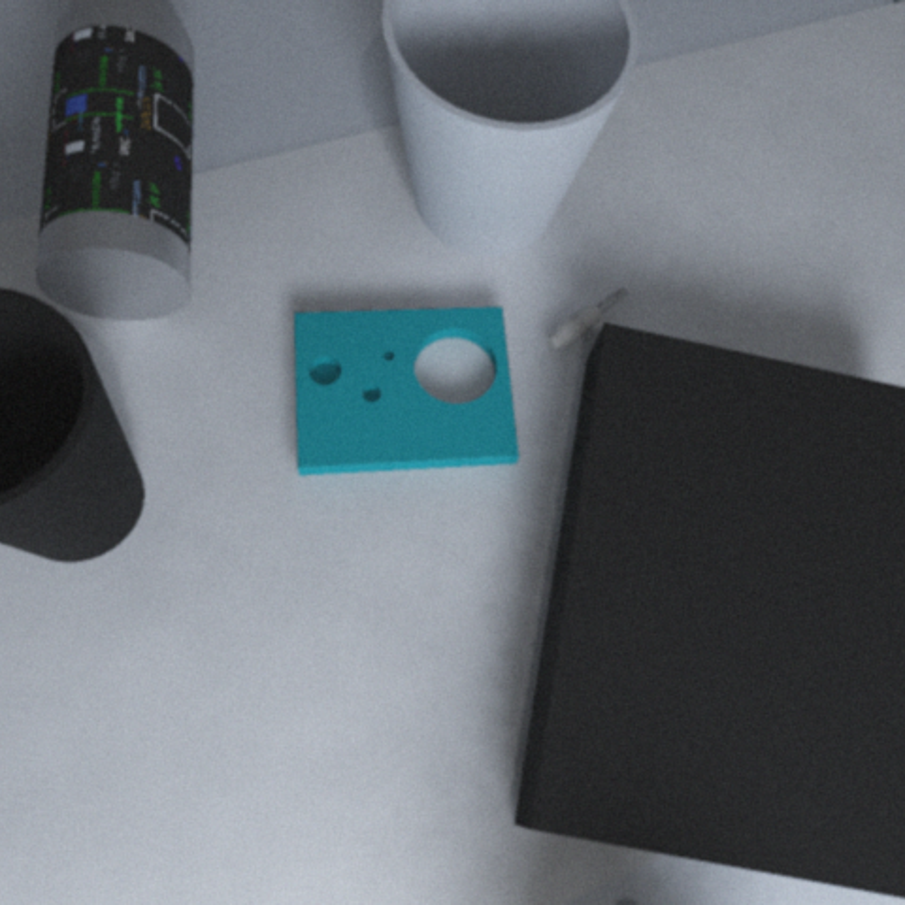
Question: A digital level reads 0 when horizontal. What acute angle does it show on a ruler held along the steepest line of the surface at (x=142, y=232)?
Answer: approx. 35°

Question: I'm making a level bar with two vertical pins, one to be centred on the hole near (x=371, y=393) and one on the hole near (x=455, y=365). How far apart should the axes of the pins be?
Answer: approx. 3.6 cm

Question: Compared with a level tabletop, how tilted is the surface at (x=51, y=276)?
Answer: approx. 90°

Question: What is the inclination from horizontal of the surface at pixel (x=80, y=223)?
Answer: approx. 11°

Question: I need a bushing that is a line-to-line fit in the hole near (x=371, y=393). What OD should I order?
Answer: approx. 0.8 cm

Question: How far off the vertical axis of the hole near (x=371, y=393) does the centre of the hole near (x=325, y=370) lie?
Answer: approx. 2.1 cm

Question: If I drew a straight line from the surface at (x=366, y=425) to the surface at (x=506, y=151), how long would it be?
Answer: approx. 11.4 cm

